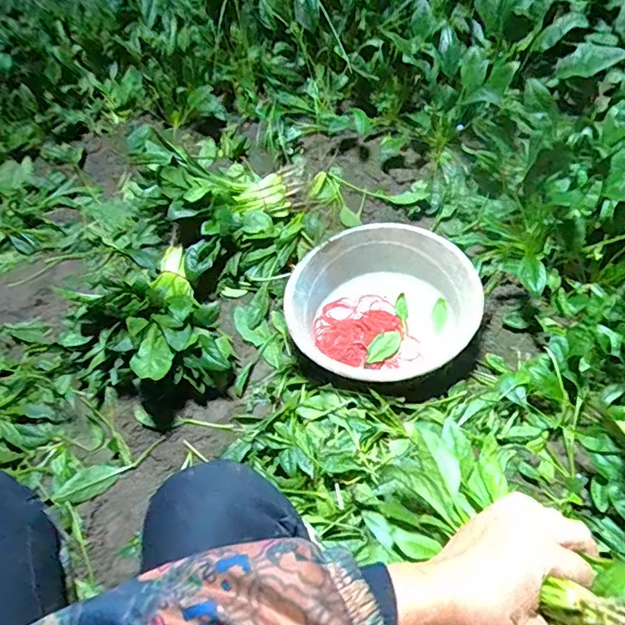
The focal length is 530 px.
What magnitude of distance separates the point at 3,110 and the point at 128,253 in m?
0.459

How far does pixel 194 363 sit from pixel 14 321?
41.2 cm

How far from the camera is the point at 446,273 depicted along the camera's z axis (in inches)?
33.93

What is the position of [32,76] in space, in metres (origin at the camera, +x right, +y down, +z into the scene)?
(-0.586, -0.496, 1.102)

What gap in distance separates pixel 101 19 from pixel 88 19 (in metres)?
0.038

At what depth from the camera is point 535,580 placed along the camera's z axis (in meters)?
0.339

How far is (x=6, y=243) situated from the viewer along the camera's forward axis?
1001mm

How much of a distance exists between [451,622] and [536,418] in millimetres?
502

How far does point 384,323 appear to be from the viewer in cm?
87.5

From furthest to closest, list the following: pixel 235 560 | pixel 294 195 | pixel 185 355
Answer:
pixel 294 195
pixel 185 355
pixel 235 560

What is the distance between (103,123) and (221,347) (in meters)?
0.728

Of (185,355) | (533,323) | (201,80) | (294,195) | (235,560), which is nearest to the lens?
(235,560)

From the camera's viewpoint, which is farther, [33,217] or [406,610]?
[33,217]

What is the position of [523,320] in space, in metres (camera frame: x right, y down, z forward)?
(0.348, 0.013, 0.864)

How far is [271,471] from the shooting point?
0.771 metres

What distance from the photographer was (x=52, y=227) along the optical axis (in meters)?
1.035

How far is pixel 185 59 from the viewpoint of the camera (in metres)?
1.116

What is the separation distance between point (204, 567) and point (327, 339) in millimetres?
556

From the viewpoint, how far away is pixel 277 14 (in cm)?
122.7

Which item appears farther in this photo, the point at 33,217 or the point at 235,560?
the point at 33,217

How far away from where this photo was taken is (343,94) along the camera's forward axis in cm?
119.4

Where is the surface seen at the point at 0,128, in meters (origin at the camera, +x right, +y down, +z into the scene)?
(-0.693, -0.408, 1.165)
